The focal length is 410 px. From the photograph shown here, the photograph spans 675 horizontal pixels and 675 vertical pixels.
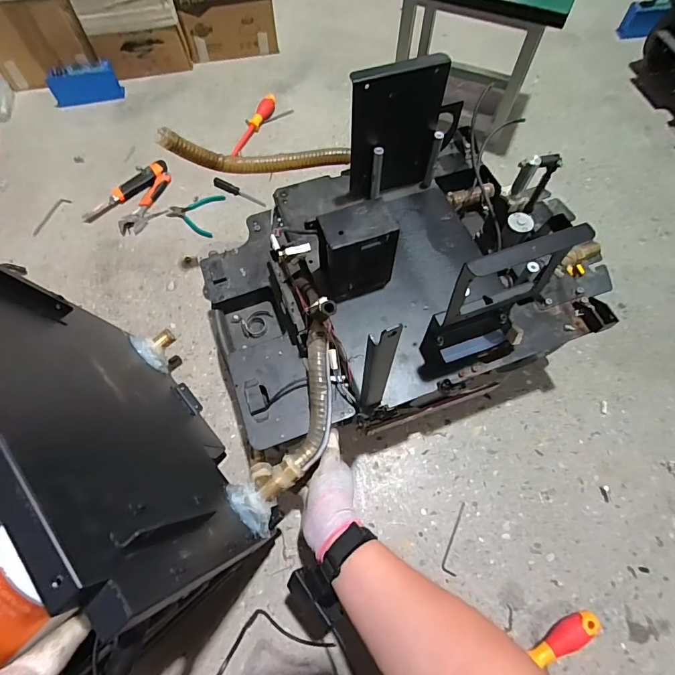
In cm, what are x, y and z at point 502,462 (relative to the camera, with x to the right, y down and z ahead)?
(26.9, 20.4, 67.3)

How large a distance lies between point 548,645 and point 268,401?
1.625 ft

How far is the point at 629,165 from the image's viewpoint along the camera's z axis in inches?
37.08

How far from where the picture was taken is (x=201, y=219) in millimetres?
888

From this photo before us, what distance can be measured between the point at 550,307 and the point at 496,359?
0.112 m

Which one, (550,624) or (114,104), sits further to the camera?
(114,104)

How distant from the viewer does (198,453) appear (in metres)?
0.548

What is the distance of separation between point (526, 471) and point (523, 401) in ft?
0.382

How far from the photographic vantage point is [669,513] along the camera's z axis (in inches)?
24.82

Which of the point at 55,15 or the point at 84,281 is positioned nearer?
the point at 84,281

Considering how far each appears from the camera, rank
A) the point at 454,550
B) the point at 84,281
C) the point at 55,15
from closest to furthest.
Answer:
1. the point at 454,550
2. the point at 84,281
3. the point at 55,15

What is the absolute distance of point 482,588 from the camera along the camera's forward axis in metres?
0.594

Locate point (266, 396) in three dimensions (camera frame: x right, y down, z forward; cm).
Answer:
(-9.8, 8.3, 57.5)

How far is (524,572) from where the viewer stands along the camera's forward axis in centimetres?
60.3

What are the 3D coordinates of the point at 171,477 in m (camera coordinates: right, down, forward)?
(-0.174, 0.146, 0.430)

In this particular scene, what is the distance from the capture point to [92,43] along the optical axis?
1.027 meters

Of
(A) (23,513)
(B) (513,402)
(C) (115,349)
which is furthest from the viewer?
(B) (513,402)

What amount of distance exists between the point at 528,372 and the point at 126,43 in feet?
4.046

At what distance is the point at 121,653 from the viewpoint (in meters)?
0.278

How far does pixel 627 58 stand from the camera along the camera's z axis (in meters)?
1.046

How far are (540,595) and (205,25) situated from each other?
1419 mm

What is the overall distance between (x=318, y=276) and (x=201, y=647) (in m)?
0.545

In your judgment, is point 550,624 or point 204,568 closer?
point 204,568
